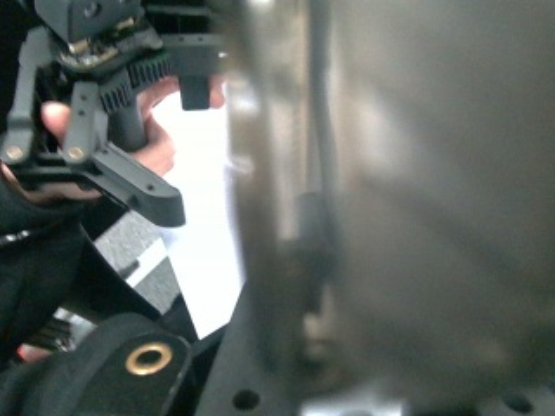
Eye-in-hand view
Is the spot at [97, 59] less than 7.2 centimeters away from where the picture was taken? no
Say which is more distant from the camera: the spot at [85, 106] or the spot at [200, 330]. The spot at [200, 330] is the more distant one.
What distance separates the spot at [189, 47] from the camera? Give it in centimeters. The camera is 20.6 centimeters from the spot at [189, 47].
Depth to the spot at [155, 59], please. Give it in centimeters. 19.5 centimeters.
need distance the spot at [127, 54] to the spot at [85, 106]
Give it in centimeters. Approximately 3.3 centimeters.
What is the distance between the camera and the spot at [127, 54]? Give it in centimeters. 18.5 centimeters.
Let me know the depth of the spot at [117, 97]. Give it in centimeters. Roughly 19.0 centimeters.
Determine the distance from the spot at [97, 59] to the spot at [117, 97]. Give it in centimeters. That's roughly 1.9 centimeters.
